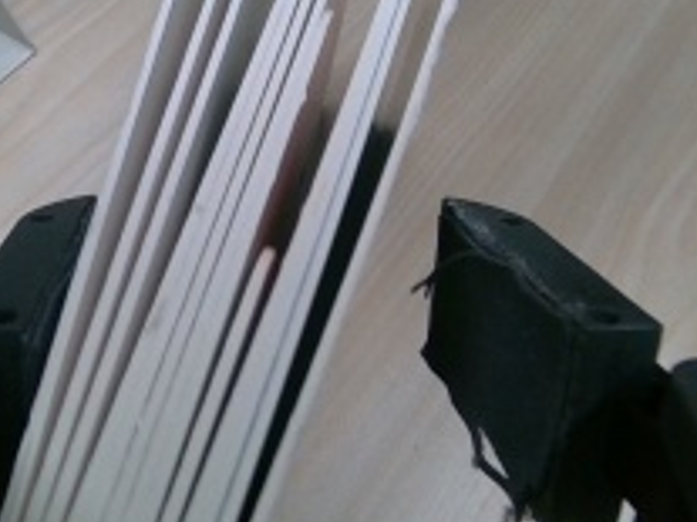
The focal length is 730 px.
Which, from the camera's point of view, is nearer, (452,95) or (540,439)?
(540,439)

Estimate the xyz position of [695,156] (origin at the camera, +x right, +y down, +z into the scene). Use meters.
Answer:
(0.115, -0.036, 0.272)

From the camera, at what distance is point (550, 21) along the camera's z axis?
295mm

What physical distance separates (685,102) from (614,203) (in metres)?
0.060

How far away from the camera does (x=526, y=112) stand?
0.267 m

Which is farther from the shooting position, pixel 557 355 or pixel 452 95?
pixel 452 95

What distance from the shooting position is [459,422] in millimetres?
205

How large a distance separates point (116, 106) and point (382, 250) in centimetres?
10.0

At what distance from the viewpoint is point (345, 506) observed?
0.187 m

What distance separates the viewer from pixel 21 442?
71 mm

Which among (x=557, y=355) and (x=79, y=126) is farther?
(x=79, y=126)

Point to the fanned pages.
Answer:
(254, 234)

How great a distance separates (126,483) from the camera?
70mm

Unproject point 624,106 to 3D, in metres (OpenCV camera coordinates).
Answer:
(0.095, -0.055, 0.278)

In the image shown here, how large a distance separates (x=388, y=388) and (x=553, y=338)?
0.414 ft

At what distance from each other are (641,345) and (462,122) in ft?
0.619

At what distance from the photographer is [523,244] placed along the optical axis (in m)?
0.095

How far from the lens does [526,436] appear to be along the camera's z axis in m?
0.087
